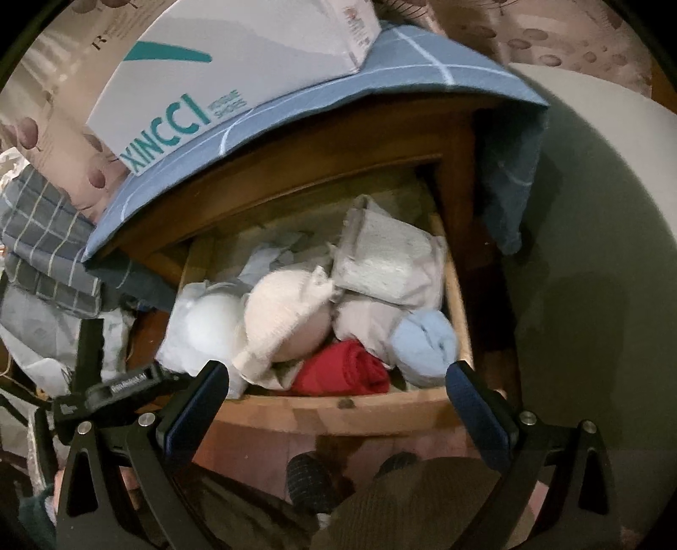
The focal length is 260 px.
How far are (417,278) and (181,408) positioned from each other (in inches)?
7.42

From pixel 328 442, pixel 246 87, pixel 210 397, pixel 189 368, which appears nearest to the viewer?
pixel 210 397

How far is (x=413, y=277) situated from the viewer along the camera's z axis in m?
0.207

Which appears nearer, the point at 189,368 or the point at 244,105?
the point at 244,105

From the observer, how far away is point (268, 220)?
1.286ft

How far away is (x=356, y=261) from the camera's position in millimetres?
210

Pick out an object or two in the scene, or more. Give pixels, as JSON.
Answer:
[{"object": "blue checked cloth", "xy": [422, 70]}, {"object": "wooden nightstand", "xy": [454, 169]}]

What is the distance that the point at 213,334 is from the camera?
249 millimetres

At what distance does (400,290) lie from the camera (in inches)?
8.14

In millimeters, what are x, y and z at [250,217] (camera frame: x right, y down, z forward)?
(-140, -113, 385)

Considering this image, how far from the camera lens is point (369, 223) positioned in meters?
0.219

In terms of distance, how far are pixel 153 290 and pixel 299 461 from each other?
0.451 m

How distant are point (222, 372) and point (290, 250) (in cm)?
29.4

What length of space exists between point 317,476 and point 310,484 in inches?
1.17

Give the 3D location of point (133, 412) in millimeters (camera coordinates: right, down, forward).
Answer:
(-178, 108, 152)

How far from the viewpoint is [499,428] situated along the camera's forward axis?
61 millimetres

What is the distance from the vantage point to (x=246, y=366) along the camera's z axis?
207 mm

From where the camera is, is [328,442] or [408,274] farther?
[328,442]
